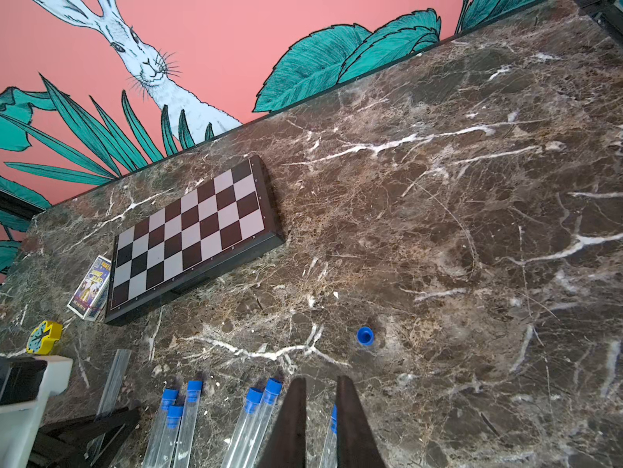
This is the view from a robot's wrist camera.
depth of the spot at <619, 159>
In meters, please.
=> Approx. 0.248m.
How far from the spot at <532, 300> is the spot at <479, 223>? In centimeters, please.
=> Approx. 8.1cm.
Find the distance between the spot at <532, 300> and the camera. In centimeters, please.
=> Approx. 22.7cm.
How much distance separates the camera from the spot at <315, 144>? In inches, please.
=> Approx. 16.0in.
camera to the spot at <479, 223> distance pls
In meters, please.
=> Approx. 0.271m.
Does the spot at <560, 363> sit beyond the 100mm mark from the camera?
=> Yes.
